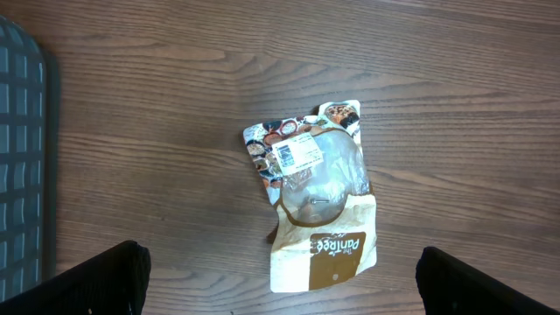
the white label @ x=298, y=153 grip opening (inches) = 2
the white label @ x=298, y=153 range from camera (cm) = 32
